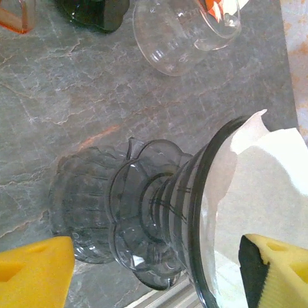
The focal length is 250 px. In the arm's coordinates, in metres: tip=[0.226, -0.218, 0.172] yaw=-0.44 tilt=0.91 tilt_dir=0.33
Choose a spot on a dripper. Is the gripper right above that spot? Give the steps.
Dripper: pixel (149, 212)
Going straight down, the gripper lands at: (28, 215)
Error right in the picture ≈ 0.047 m
Error up in the picture ≈ 0.007 m
Picture right, in the arm's axes = (cos(yaw), sin(yaw)) = (cos(-0.44), sin(-0.44)) = (0.905, -0.426)
Picture up, in the arm's axes = (-sin(yaw), cos(yaw)) = (0.426, 0.905)
Move = error right × picture right + error up × picture up = 0.047 × (0.905, -0.426) + 0.007 × (0.426, 0.905) = (0.046, -0.014) m
New position = tip + move = (0.226, -0.218) + (0.046, -0.014) = (0.272, -0.232) m
Distance to move = √(0.046² + (-0.014)²) = 0.048 m
Lined up (within 0.02 m)? 0.048 ≥ 0.02, so no
